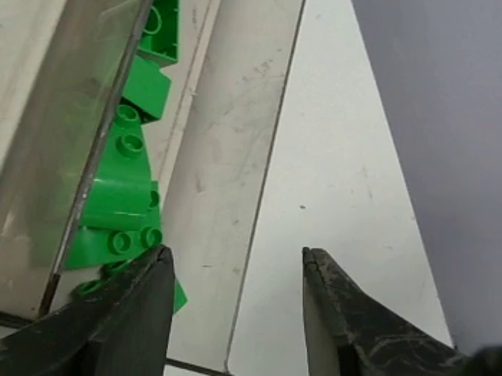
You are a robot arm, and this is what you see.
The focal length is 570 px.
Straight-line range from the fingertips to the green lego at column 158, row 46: 13.2 centimeters.
